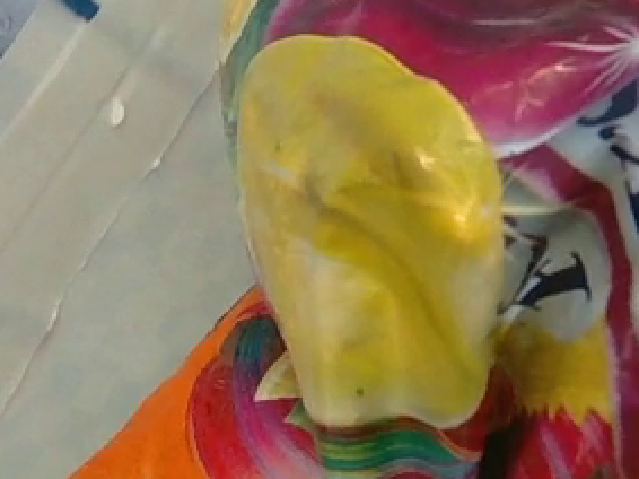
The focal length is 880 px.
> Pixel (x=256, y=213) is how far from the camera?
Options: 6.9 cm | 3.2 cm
6.9 cm
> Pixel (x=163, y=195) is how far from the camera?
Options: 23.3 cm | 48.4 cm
23.3 cm
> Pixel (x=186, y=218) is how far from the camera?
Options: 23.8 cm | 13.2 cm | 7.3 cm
23.8 cm
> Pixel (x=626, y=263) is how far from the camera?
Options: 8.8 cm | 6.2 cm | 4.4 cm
6.2 cm
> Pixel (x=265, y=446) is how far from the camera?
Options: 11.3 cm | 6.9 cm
11.3 cm
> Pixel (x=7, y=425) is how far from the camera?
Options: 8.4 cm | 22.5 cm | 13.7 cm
22.5 cm
